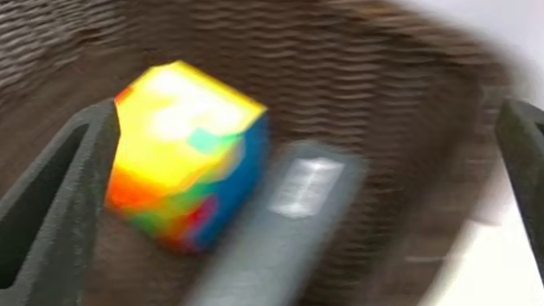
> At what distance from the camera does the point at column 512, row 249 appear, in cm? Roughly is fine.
30
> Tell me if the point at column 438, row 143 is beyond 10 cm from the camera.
yes
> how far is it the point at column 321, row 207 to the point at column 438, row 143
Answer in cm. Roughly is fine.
6
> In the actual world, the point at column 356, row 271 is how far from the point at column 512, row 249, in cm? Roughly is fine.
9
